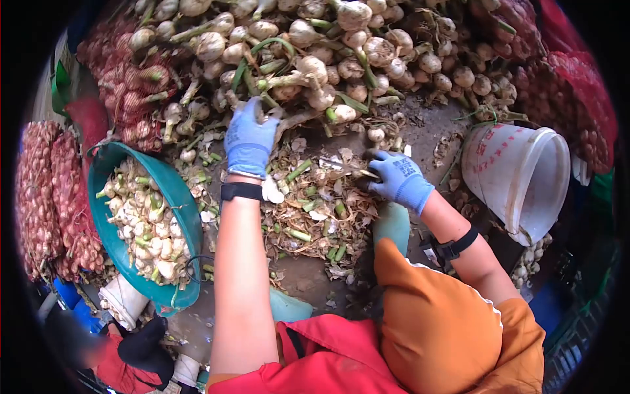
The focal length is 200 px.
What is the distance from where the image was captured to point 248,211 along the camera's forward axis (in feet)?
0.869

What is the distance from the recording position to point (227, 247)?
25.0 centimetres

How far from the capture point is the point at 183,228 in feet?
1.128

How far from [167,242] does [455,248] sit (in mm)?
614

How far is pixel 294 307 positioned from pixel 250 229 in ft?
1.425

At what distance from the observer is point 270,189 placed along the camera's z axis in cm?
44.0

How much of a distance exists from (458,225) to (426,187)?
0.091 meters

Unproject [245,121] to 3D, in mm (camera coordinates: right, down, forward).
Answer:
(-112, -116, 269)

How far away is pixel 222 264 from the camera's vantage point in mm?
243

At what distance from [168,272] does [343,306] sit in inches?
22.00

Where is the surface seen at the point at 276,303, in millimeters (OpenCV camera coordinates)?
(-142, 332, 566)

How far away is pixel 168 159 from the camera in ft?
1.467

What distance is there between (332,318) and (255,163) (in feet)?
0.881

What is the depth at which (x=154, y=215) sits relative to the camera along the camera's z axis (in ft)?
1.131

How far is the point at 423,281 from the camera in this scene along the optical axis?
22.8 centimetres

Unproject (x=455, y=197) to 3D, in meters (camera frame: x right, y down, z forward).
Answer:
(0.384, -0.004, 0.481)

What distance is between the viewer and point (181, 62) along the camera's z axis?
290 millimetres

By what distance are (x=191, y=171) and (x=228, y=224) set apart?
0.322 metres
